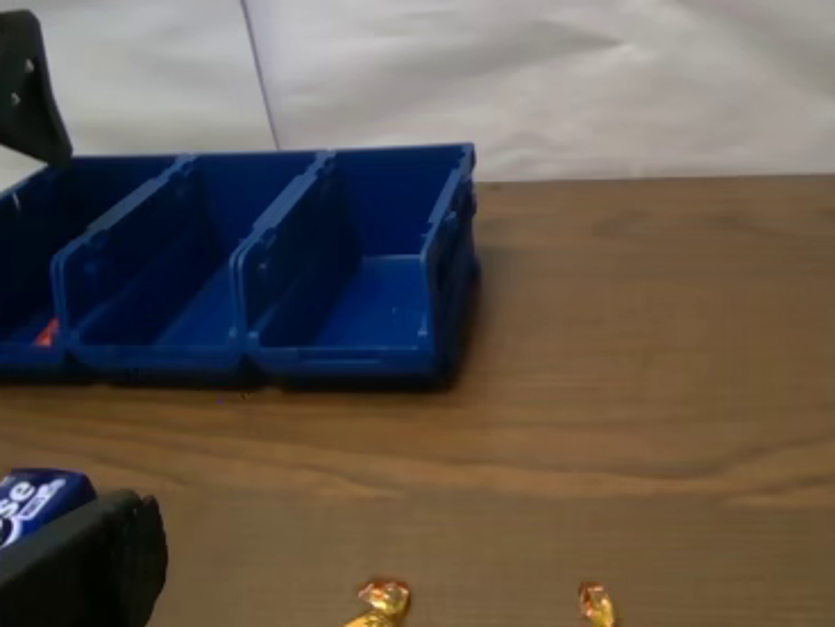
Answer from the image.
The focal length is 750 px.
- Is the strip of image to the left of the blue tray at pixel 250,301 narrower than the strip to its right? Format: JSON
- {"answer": "yes"}
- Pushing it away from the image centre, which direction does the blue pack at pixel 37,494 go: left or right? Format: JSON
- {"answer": "left"}
